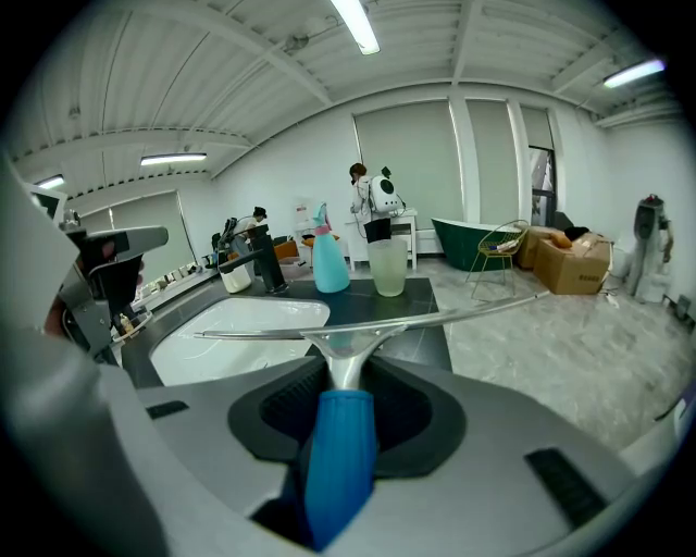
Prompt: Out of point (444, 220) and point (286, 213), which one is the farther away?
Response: point (286, 213)

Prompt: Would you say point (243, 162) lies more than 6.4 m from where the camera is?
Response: No.

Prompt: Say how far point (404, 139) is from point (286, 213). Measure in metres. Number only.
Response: 2.52

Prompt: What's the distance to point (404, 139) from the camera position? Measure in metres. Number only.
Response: 2.00

